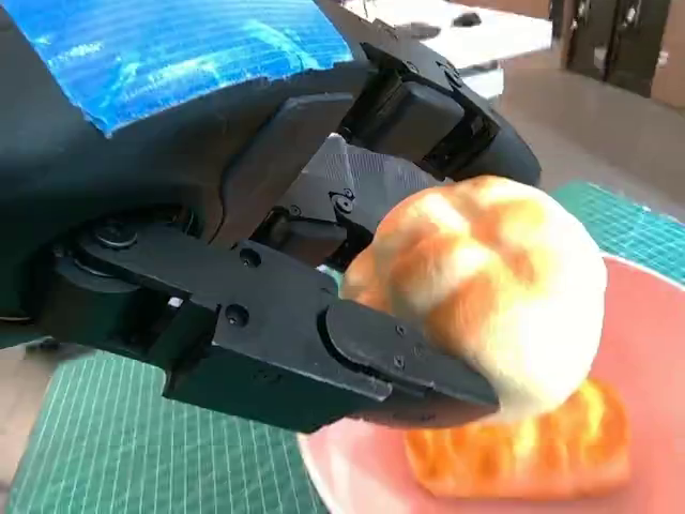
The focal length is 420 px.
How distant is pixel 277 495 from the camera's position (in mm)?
250

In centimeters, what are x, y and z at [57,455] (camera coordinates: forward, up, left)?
(30.1, -14.2, 20.6)

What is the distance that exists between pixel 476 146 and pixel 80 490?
32.1cm

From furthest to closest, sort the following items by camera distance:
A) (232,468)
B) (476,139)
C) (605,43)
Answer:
(605,43), (232,468), (476,139)

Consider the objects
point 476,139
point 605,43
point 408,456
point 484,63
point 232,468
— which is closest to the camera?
point 476,139

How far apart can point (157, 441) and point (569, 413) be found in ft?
0.865

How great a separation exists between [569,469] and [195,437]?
0.233 meters

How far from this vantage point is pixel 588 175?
1.707m

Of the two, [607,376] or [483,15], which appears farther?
[483,15]

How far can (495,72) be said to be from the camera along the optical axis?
95.8 cm

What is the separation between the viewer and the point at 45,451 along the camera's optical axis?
306 mm

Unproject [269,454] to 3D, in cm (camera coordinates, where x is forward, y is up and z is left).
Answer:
(27.3, -12.7, 4.7)

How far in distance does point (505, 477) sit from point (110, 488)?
0.812 ft

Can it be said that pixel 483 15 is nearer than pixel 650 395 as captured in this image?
No

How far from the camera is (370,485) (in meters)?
0.189

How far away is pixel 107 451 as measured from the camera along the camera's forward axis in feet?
0.972

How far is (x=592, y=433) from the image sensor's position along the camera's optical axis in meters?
0.181

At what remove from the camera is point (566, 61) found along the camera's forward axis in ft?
8.351

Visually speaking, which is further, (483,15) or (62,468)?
(483,15)

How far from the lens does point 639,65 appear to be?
208.6 centimetres

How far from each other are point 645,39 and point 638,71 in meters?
0.145

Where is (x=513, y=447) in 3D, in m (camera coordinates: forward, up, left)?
(0.184, -0.083, -0.076)

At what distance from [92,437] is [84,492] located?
4.3 cm
